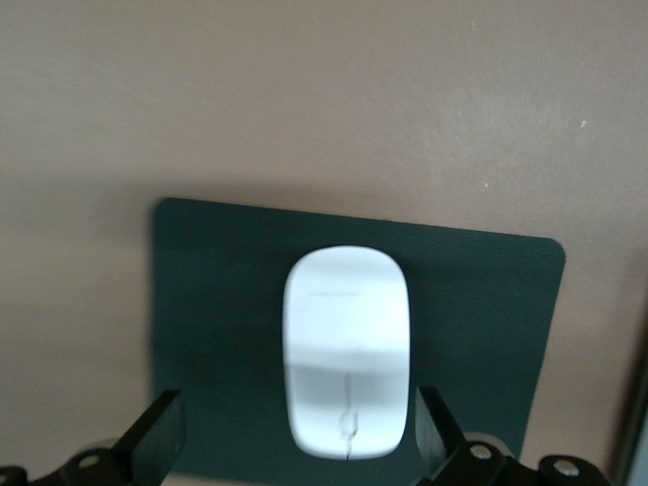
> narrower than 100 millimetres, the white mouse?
Yes
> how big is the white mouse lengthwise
110 millimetres
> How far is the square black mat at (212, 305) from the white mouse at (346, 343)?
74 millimetres
